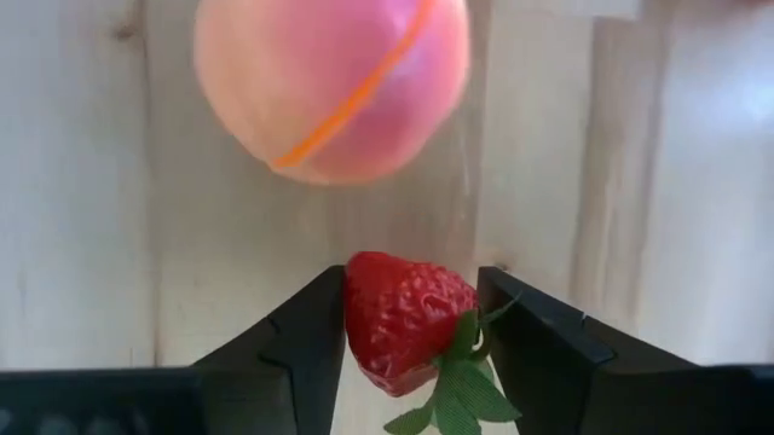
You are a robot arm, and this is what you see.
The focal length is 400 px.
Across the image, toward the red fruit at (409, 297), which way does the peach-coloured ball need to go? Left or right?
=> right
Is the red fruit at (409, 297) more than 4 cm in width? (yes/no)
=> No
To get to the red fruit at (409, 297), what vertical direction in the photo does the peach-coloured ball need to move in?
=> down
